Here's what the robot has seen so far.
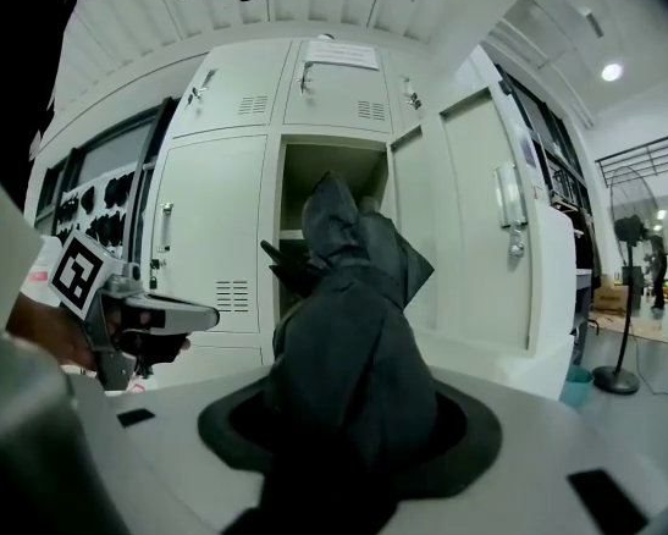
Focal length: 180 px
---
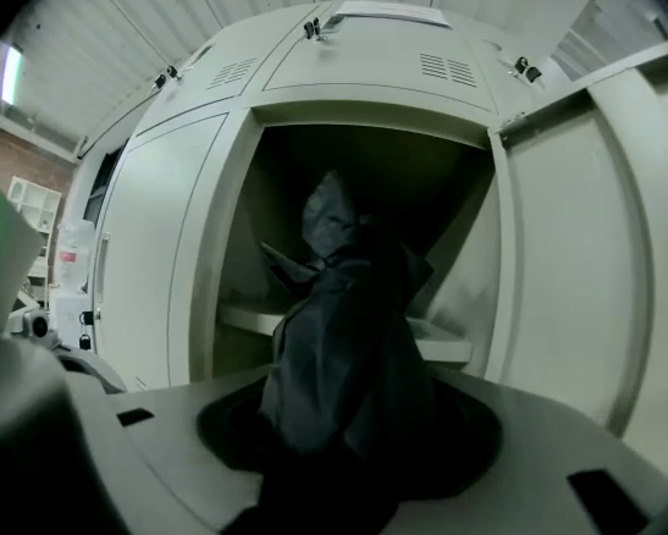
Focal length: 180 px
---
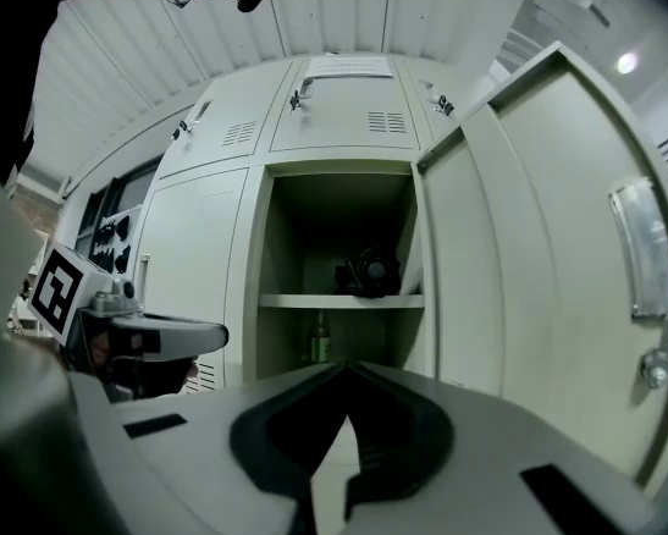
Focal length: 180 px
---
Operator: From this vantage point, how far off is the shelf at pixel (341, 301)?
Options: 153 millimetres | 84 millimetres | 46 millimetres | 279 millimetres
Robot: 279 millimetres
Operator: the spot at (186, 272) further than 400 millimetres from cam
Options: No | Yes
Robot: No
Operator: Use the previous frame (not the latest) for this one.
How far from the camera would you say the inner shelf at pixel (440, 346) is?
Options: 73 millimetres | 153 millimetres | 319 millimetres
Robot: 153 millimetres
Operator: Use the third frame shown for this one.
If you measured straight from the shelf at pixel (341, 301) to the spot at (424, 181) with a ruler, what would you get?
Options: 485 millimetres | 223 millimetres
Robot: 223 millimetres
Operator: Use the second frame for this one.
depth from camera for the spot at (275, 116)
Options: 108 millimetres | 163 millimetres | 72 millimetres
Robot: 163 millimetres
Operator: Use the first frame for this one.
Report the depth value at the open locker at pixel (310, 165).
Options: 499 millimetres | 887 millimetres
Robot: 499 millimetres
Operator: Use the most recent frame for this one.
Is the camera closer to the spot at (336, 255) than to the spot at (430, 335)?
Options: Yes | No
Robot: No
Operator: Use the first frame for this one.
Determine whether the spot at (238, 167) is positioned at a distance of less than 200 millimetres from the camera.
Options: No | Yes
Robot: No
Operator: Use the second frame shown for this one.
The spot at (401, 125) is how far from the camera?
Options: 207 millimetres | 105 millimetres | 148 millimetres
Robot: 148 millimetres
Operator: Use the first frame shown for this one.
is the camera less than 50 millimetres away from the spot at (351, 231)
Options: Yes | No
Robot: No
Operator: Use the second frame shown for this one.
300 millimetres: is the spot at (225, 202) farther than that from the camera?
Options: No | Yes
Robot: No
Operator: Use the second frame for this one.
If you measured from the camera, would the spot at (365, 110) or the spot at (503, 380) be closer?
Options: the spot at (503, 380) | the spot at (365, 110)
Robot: the spot at (503, 380)
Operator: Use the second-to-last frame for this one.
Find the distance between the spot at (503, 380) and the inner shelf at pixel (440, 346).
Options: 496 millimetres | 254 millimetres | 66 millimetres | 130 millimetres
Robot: 66 millimetres
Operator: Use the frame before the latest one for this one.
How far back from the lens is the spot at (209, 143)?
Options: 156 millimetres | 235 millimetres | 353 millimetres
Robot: 156 millimetres
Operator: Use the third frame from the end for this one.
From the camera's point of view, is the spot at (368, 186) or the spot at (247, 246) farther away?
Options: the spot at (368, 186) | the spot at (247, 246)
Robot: the spot at (368, 186)
